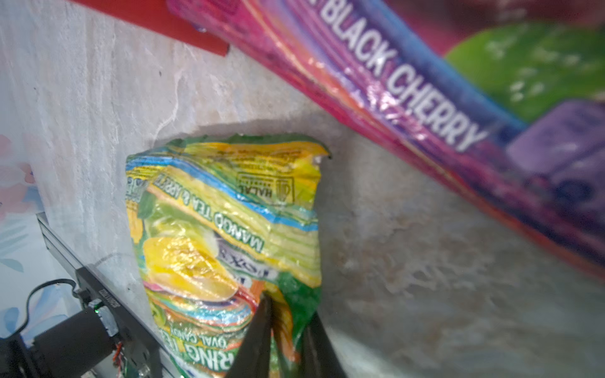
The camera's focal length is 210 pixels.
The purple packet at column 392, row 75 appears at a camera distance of 4 centimeters.
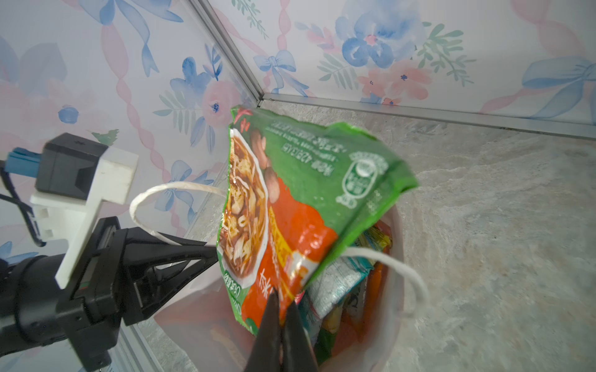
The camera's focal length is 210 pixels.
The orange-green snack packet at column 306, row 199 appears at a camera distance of 8 centimeters.
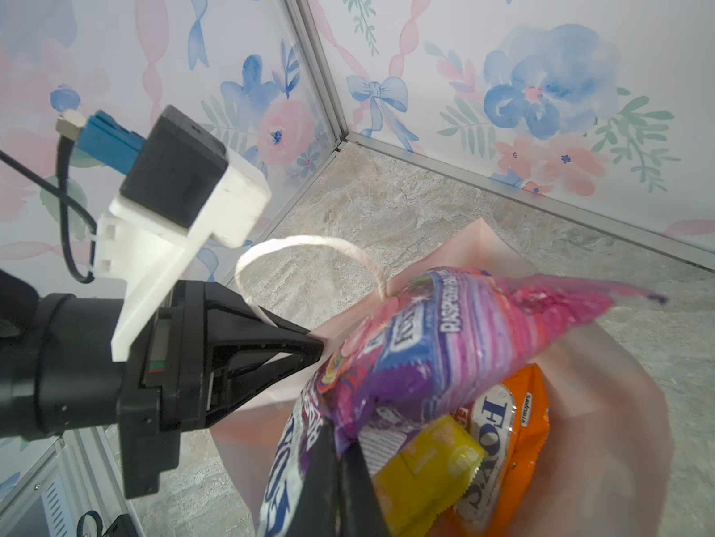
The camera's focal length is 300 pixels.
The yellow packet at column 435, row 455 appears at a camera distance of 24 centimeters.
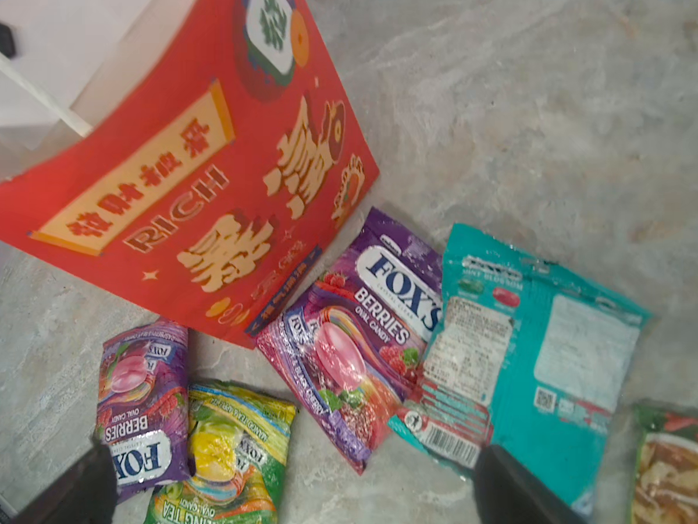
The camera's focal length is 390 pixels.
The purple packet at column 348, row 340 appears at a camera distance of 32 centimeters.
